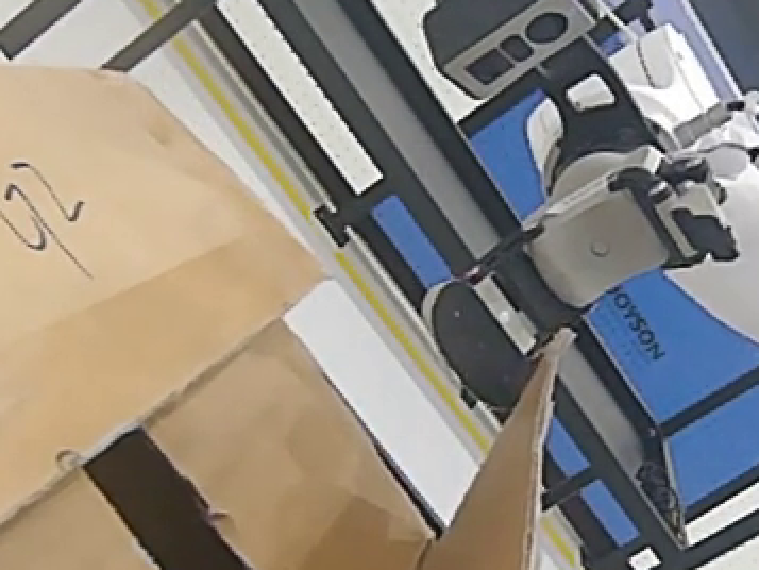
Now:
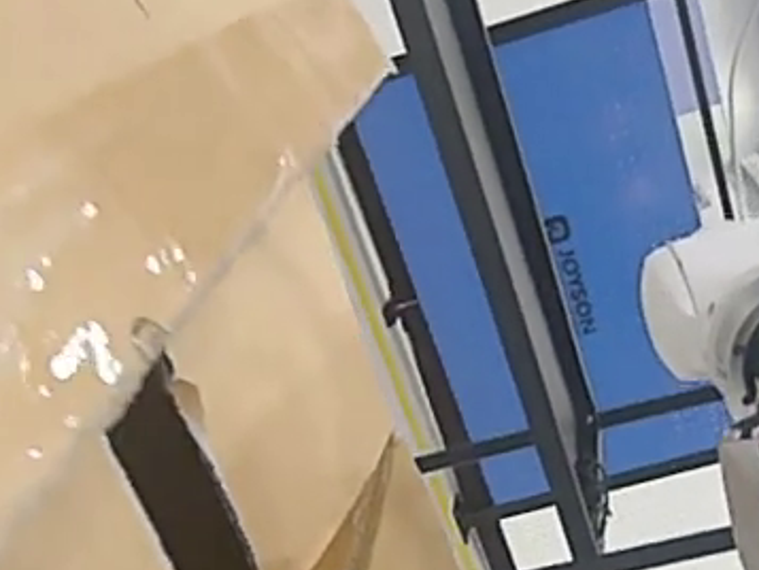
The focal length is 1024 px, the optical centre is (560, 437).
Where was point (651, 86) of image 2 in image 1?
hidden
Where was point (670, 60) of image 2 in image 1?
hidden
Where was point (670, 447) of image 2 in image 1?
out of view
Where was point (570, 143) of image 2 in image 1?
hidden
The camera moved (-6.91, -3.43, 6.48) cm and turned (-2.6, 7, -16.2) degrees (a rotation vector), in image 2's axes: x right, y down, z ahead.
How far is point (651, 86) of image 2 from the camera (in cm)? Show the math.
Match in image 1: hidden, so can't triangulate
Depth by eye ≈ 290.7 cm
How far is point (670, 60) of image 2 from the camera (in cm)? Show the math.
Match in image 1: hidden, so can't triangulate
Depth by eye ≈ 288.9 cm
